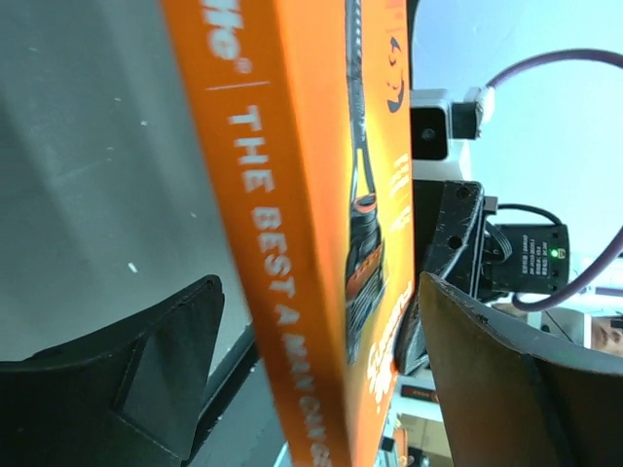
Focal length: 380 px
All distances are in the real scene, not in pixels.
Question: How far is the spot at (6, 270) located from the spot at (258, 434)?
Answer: 272 mm.

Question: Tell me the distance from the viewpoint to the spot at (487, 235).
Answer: 292 mm.

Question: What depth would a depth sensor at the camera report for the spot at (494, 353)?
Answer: 81 mm.

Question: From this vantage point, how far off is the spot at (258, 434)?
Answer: 361 mm.

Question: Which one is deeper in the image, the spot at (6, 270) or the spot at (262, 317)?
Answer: The spot at (6, 270).

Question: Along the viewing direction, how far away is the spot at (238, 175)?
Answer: 79 mm.

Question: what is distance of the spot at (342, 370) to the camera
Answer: 103 mm.

